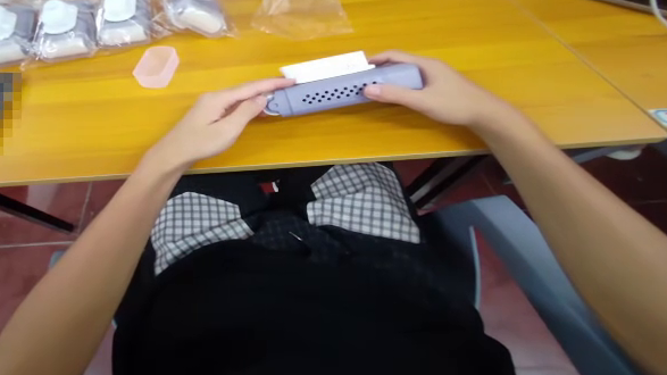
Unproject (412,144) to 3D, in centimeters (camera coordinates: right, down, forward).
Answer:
(7.9, -6.0, 40.8)

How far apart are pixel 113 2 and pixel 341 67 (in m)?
0.36

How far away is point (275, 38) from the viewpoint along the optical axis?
0.46m

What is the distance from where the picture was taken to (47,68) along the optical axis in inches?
15.82

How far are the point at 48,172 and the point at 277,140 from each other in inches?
10.30

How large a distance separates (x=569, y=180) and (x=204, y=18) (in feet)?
1.46

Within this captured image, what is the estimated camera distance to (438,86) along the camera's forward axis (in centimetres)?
36.8

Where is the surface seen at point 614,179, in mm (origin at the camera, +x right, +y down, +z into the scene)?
(855, -65, 1464)

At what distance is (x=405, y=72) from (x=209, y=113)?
7.55 inches

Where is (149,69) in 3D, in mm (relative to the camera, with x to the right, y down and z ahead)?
(-222, -186, 387)

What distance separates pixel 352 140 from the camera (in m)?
0.40

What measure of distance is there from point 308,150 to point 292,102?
77mm

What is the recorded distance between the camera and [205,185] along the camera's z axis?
573 mm

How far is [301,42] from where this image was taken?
0.47m

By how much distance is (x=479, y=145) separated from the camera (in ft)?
1.34

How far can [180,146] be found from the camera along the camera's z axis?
0.31 meters

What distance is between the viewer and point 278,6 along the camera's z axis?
447mm
